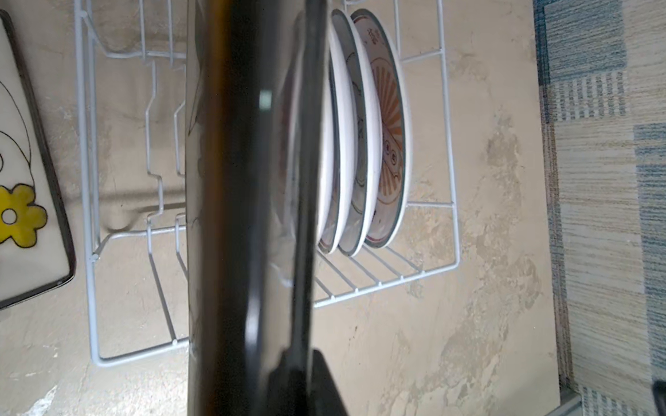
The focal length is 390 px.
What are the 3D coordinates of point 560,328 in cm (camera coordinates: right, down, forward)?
(38.8, 18.9, 77.7)

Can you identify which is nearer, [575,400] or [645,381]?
[645,381]

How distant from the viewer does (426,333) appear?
56.6 cm

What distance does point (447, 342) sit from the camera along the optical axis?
23.27 inches

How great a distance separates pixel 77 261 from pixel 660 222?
0.780m

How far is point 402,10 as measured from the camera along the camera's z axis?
0.507 m

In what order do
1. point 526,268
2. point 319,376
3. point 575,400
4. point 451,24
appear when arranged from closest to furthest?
1. point 319,376
2. point 451,24
3. point 526,268
4. point 575,400

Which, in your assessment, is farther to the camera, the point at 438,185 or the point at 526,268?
the point at 526,268

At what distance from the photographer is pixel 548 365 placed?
739mm

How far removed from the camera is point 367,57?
255 mm

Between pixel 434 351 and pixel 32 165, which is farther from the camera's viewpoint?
pixel 434 351

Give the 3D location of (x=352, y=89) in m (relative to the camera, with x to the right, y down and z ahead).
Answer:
(0.011, -0.072, 0.244)

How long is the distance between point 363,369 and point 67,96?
428mm

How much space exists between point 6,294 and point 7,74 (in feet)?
0.527

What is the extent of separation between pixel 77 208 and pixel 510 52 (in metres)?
0.654

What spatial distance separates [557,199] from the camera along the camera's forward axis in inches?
30.04

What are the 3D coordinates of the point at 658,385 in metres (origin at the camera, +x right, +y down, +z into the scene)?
(0.126, 0.063, 0.184)

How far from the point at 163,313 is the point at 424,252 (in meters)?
0.344

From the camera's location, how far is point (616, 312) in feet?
2.381

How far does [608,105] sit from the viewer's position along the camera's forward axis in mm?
678

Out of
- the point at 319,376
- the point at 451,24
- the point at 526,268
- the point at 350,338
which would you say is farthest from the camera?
the point at 526,268

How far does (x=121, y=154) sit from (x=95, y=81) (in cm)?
6.5

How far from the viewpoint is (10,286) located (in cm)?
27.3
